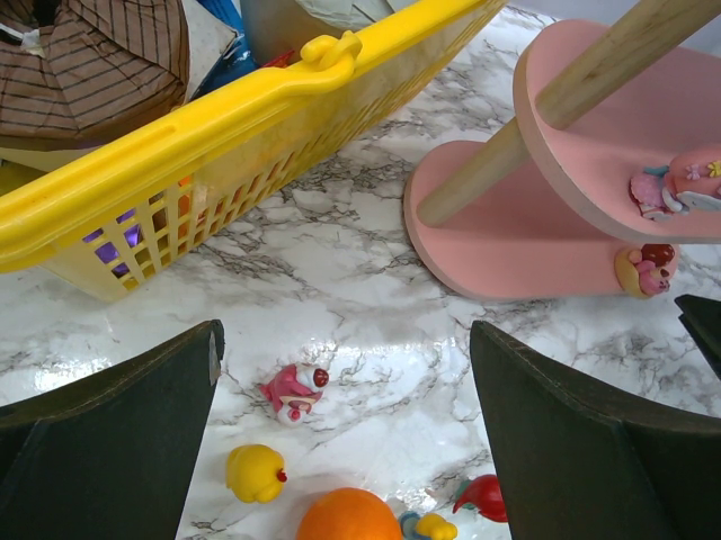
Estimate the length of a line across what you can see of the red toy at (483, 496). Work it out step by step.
Real span ≈ 3.1 cm
Edges: (480, 513), (489, 475)
Span in pixels = √((489 − 480)² + (513 − 475)²) = 39 px
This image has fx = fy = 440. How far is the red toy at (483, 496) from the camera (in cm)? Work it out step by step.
Depth = focal length × real span ÷ span in pixels = 440 × 3.1 ÷ 39 = 35.0 cm
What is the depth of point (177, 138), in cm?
14.0
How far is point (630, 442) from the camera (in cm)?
6.0
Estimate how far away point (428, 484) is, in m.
0.388
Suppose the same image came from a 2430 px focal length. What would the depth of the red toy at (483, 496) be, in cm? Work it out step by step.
Depth = focal length × real span ÷ span in pixels = 2430 × 3.1 ÷ 39 = 193.2 cm
